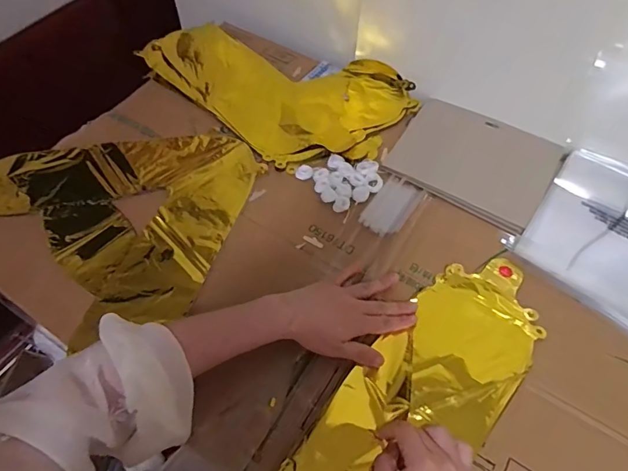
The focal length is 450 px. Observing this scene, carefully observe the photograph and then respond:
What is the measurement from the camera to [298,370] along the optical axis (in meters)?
0.49

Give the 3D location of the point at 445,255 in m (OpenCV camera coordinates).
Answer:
(0.160, 0.024, 0.558)

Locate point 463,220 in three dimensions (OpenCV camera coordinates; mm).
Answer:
(189, -19, 578)

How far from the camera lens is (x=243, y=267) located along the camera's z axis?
543 mm

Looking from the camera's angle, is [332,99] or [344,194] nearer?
[344,194]

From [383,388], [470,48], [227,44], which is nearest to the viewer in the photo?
[383,388]

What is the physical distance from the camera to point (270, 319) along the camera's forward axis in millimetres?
464

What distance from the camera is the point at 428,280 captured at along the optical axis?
0.54m

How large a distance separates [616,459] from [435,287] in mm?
231

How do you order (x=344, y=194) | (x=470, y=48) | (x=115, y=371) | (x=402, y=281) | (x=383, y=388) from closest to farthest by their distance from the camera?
(x=115, y=371) → (x=383, y=388) → (x=402, y=281) → (x=344, y=194) → (x=470, y=48)

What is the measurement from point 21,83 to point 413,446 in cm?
100.0

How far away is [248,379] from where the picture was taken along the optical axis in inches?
18.75

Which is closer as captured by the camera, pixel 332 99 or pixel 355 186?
pixel 355 186

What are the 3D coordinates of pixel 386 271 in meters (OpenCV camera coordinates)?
(0.086, 0.044, 0.543)

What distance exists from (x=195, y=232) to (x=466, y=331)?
0.34 m

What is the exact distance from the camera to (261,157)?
0.64 meters

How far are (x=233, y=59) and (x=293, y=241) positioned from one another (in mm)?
380

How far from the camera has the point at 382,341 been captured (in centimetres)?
49.8

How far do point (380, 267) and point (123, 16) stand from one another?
874mm

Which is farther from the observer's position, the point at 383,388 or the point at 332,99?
the point at 332,99

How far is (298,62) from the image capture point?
0.77 metres

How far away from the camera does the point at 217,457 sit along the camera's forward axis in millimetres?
438

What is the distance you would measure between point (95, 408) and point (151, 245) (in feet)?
0.83
